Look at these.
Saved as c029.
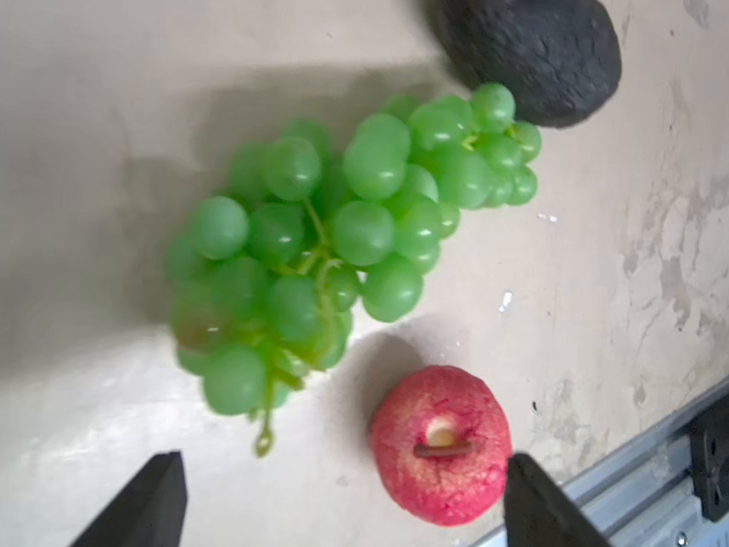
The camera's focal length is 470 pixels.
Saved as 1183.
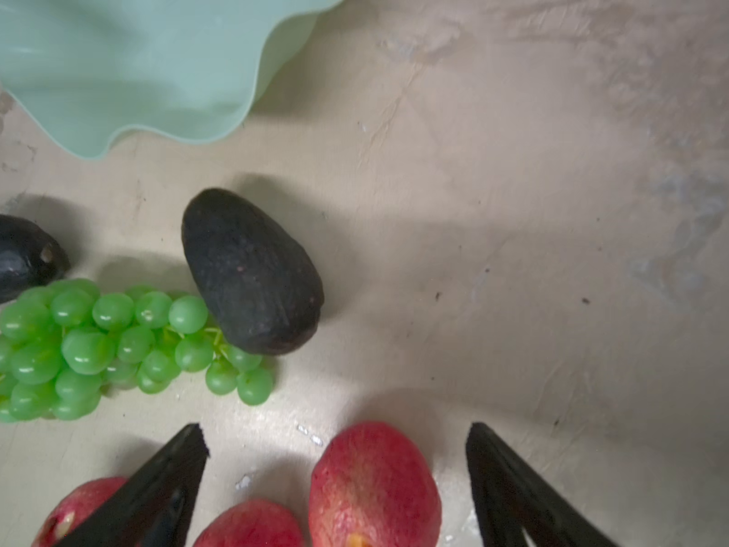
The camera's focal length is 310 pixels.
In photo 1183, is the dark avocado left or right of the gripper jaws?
left
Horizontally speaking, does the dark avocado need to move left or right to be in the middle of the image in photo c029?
left
